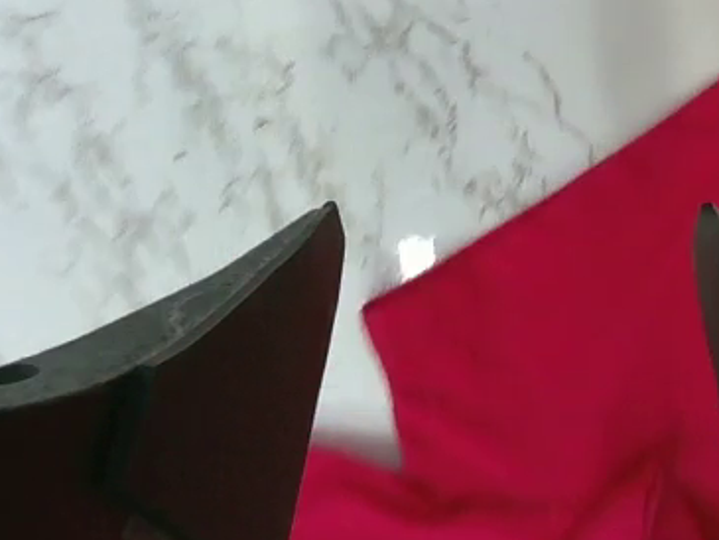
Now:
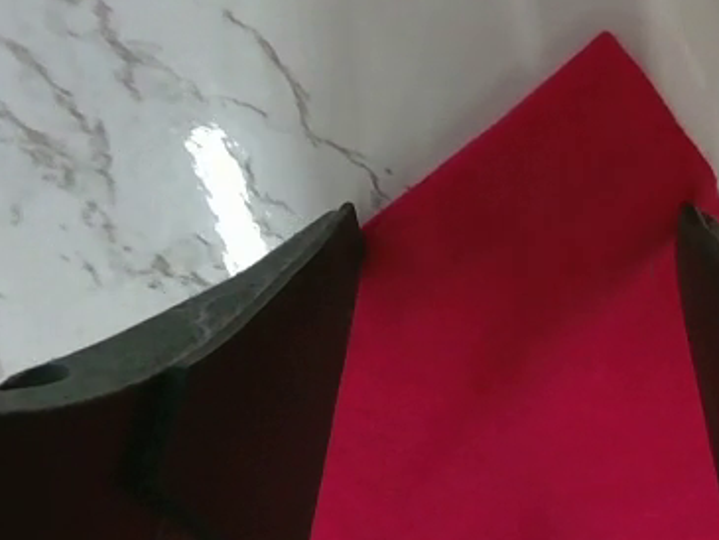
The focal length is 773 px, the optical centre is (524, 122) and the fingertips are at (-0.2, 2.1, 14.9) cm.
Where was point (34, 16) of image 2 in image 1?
[434, 50]
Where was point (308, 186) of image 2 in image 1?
[556, 148]
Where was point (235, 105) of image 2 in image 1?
[523, 102]
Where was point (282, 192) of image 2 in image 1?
[542, 150]
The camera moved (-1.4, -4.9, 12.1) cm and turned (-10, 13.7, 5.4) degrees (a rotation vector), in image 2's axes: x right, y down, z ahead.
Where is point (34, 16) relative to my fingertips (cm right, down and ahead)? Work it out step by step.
In image 1: (434, 50)
Lens distortion: small
Without the rotation = (434, 50) rotated by (10, -13.7, -5.4) degrees = (217, -80)
Parallax in x = 217 - 34 = 183 px
Pixels from centre = 217 - 524 = -307 px
Depth = (focal length * move right - pixels from centre * move ahead) / parallax = (773 * (-1.4) - (-307) * 12.1) / 183 = (-1082.2 - (-3714.7)) / 183 = 2632.5 / 183 = 14.4 cm
Right of the camera = (x - centre x) * depth / focal length = (34 - 524) * 14.4 / 773 = -9.1 cm
Down from the camera = (y - centre y) * depth / focal length = (16 - 122) * 14.4 / 773 = -2.0 cm
From the fingertips = (right, down, depth) - fingertips = (-9.1, -2.0, 14.4) - (-0.2, 2.1, 14.9) = (-8.9, -4.1, -0.5) cm
If I closed now, would that point be between the fingertips? no
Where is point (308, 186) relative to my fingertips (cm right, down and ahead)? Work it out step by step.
In image 1: (556, 148)
Lens distortion: small
Without the rotation = (556, 148) rotated by (10, -13.7, -5.4) degrees = (364, 17)
Parallax in y = 17 - 186 = -169 px
Pixels from centre = 17 - 122 = -105 px
Depth = (focal length * move down - pixels from centre * move ahead) / parallax = (773 * (-4.9) - (-105) * 12.1) / (-169) = (-3787.7 - (-1270.5)) / (-169) = -2517.2 / (-169) = 14.9 cm
Right of the camera = (x - centre x) * depth / focal length = (308 - 524) * 14.9 / 773 = -4.2 cm
Down from the camera = (y - centre y) * depth / focal length = (186 - 122) * 14.9 / 773 = 1.2 cm
From the fingertips = (right, down, depth) - fingertips = (-4.2, 1.2, 14.9) - (-0.2, 2.1, 14.9) = (-4.0, -0.9, 0.0) cm
If I closed now, would that point be between the fingertips? maybe
